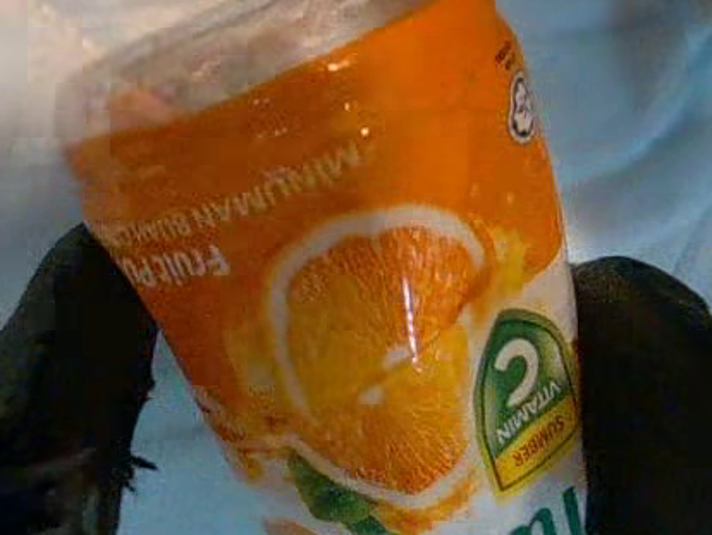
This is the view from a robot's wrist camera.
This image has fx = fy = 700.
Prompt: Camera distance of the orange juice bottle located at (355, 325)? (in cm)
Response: Approximately 6.8 cm.

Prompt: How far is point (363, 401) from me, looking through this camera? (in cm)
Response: Maybe 7.1 cm.

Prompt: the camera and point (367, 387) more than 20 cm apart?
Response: No

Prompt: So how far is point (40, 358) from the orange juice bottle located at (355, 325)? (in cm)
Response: Looks like 3.0 cm.

